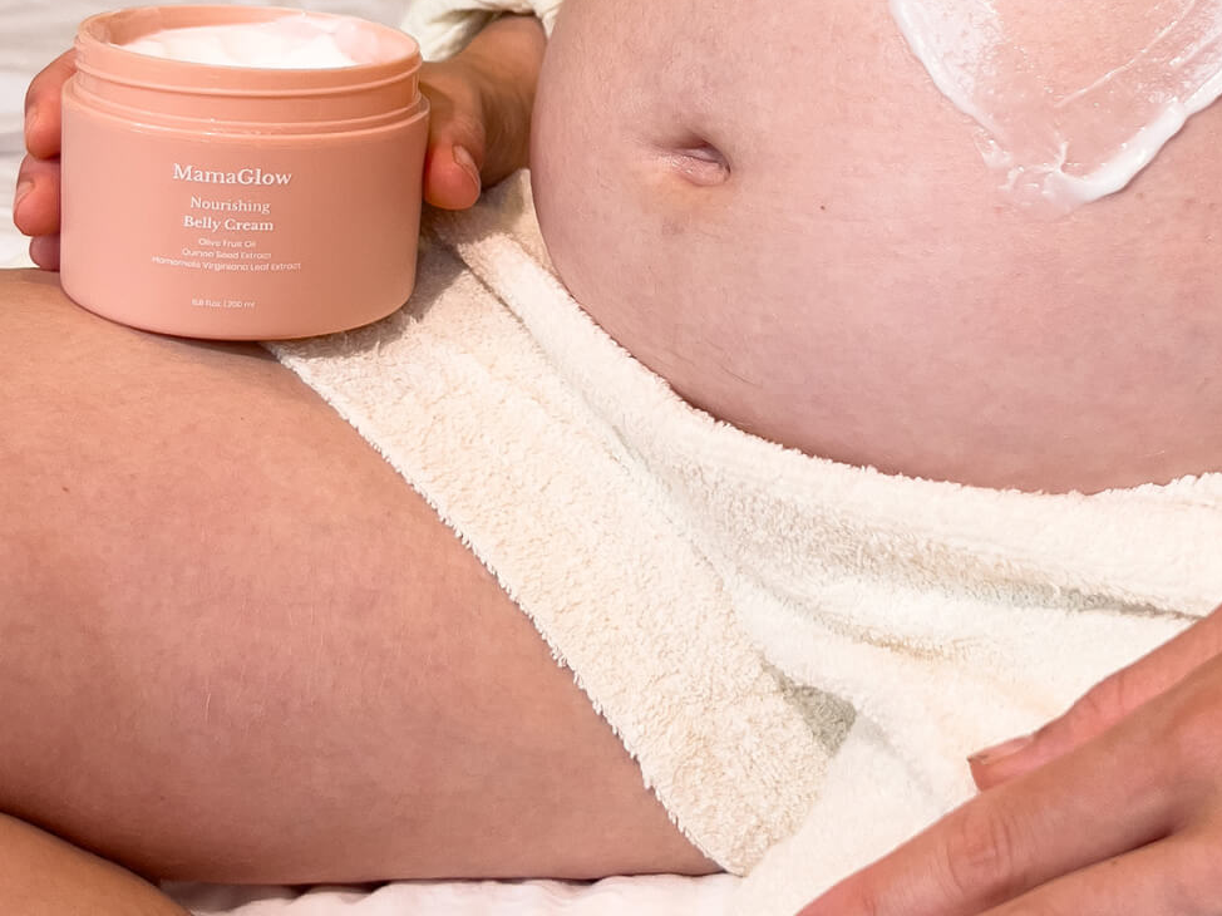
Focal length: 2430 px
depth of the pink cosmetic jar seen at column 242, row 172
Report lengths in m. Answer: I'd say 0.603 meters.
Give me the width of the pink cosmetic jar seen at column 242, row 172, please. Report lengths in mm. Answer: My estimate is 91 millimeters.
